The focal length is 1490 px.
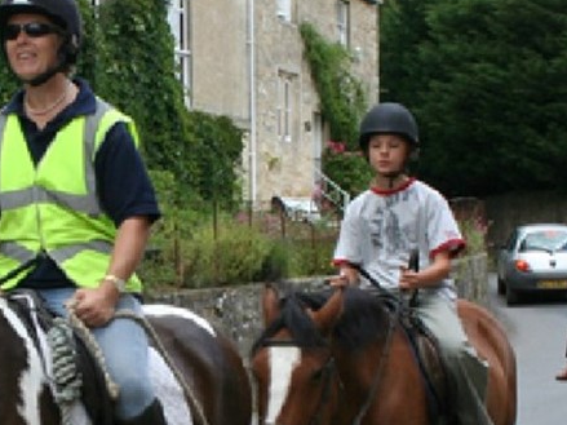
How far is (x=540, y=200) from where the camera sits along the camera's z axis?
192ft

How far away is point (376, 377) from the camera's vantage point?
6.78 m

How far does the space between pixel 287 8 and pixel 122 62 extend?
11933mm

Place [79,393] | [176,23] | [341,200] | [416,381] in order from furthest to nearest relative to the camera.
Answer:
[341,200], [176,23], [416,381], [79,393]

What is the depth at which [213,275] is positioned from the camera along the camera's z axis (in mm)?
17479

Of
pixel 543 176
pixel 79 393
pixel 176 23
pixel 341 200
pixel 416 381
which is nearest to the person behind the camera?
pixel 79 393

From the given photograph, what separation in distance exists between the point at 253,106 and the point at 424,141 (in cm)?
2517

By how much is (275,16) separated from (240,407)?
30683 mm

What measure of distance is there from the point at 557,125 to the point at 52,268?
5142 centimetres

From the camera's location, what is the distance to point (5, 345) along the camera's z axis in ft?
16.5

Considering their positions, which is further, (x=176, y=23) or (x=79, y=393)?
(x=176, y=23)

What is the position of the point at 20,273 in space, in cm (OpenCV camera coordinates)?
(-99, 23, 561)

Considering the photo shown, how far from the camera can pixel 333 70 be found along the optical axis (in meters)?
40.7

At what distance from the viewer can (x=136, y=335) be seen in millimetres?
5531

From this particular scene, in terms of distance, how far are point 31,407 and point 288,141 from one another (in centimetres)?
3300

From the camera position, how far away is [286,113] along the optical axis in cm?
3821

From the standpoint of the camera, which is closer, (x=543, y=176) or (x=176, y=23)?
(x=176, y=23)

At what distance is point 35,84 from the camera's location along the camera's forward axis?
5478 millimetres

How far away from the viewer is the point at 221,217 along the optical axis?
20717 mm

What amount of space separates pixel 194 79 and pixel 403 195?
82.5 ft

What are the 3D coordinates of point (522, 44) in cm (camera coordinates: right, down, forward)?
(925, -650, 5778)

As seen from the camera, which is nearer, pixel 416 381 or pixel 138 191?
pixel 138 191

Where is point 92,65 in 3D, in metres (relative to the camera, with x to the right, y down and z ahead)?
(-3.36, -2.59, 26.25)
